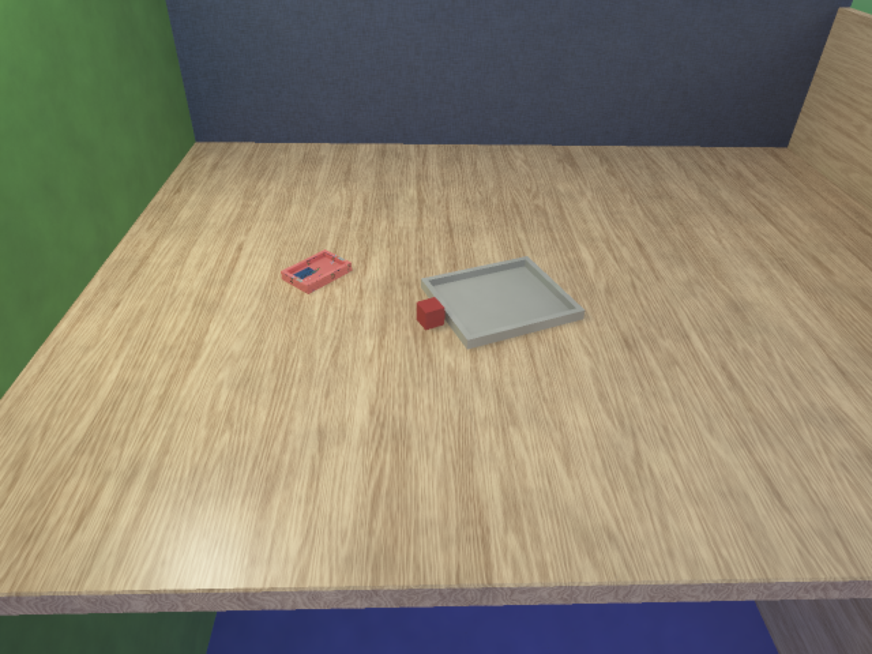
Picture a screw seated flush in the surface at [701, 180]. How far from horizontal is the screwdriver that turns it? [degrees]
Approximately 90 degrees.

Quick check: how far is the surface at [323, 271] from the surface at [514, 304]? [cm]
Approximately 25.4 cm.

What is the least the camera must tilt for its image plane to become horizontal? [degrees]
Approximately 53 degrees.

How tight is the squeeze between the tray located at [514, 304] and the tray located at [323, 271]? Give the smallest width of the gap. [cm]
Approximately 10.0 cm.

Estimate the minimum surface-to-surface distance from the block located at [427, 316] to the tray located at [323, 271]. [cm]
Approximately 13.6 cm.

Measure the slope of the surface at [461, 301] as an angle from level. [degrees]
Approximately 0 degrees.

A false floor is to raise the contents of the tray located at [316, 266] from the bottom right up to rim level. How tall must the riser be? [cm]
Approximately 0.8 cm.

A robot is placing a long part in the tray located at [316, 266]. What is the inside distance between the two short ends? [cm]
Approximately 6.6 cm.

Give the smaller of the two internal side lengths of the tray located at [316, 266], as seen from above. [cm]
Approximately 4.2 cm.

